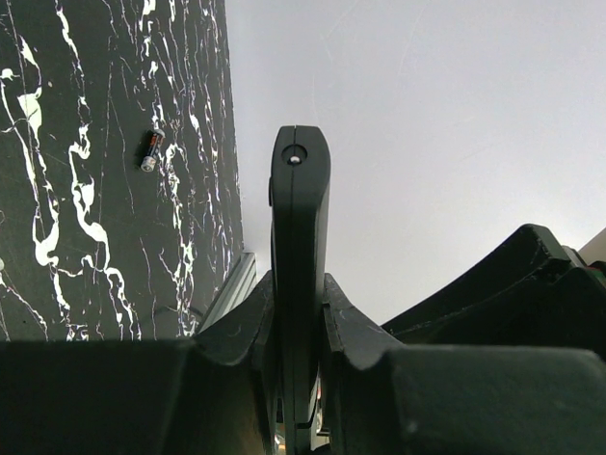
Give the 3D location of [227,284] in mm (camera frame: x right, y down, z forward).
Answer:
(-119, 90, 591)

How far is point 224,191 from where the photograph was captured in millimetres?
563

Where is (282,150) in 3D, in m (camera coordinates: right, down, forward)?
(-0.005, -0.018, 0.089)

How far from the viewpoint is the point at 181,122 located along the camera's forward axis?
0.399m

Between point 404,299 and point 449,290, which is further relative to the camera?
point 404,299

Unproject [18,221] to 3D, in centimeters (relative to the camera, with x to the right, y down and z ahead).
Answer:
(-14.7, -0.3, 19.2)

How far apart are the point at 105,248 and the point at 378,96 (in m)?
0.522

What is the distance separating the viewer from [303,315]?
99mm

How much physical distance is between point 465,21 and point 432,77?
0.311 ft

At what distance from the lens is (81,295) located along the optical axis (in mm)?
240

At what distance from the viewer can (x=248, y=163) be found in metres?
0.685

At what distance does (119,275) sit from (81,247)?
5.0cm

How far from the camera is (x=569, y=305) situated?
0.444 feet

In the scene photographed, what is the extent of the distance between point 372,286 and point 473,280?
0.618m

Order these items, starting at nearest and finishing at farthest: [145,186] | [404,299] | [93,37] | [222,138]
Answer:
[93,37] < [145,186] < [222,138] < [404,299]

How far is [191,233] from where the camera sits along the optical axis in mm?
428

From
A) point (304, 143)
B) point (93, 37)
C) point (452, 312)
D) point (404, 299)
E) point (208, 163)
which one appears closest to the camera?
point (304, 143)

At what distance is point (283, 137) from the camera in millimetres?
91

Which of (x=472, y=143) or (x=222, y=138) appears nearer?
(x=222, y=138)

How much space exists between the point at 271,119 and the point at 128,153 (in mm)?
402

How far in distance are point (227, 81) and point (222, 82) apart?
3.0 cm

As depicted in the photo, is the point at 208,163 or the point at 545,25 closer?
the point at 208,163

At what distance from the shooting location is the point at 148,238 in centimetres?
33.0
